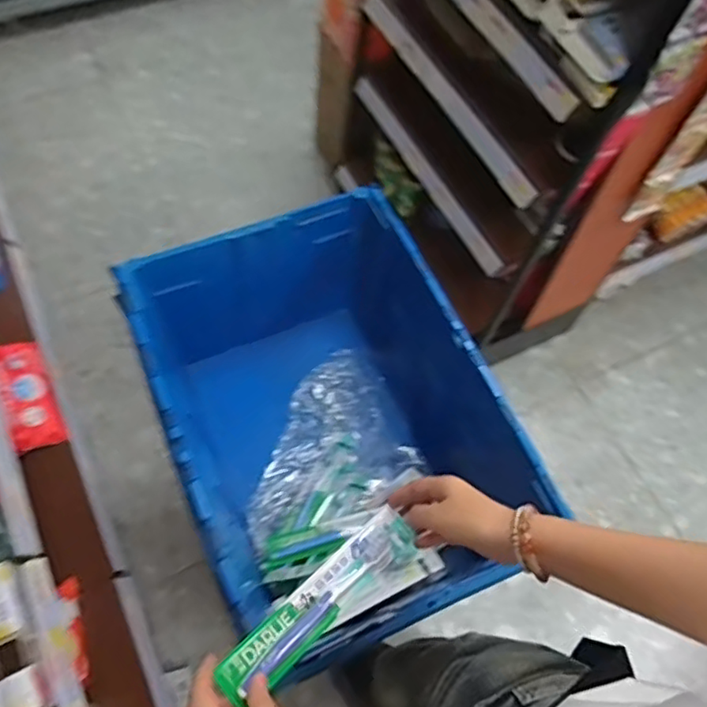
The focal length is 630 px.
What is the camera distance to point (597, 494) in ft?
5.003

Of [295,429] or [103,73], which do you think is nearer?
[295,429]

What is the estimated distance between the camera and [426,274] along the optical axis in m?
0.919

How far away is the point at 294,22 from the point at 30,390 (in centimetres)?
151.8

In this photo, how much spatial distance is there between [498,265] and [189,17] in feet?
5.044

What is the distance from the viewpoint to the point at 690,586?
1.456 feet

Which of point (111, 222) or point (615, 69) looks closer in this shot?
point (615, 69)

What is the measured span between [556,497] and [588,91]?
582mm

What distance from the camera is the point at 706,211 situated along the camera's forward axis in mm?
1690

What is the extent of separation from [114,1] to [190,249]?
161.5 cm

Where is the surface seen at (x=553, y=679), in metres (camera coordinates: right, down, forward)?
(0.156, 0.255, 0.489)

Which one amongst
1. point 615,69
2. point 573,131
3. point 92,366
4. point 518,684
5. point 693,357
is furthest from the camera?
point 693,357

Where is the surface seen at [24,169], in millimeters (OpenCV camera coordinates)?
(-941, -526, 1804)

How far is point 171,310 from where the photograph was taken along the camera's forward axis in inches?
37.54

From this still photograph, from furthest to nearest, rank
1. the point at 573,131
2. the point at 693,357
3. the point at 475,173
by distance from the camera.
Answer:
the point at 693,357 → the point at 475,173 → the point at 573,131

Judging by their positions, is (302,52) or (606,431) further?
(302,52)

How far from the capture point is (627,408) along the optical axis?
162.9 centimetres

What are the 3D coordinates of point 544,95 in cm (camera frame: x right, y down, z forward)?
(29.1, -39.3, 97.0)

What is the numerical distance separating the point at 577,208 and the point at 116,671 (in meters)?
1.219

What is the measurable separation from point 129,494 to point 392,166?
1004 millimetres

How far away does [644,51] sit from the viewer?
0.837 meters

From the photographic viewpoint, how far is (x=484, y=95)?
118.0 cm

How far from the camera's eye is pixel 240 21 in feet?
7.180
